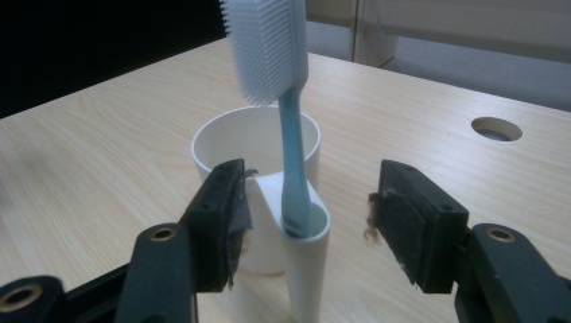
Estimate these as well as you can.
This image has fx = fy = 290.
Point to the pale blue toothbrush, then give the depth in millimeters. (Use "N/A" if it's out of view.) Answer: <294, 155>, 97 mm
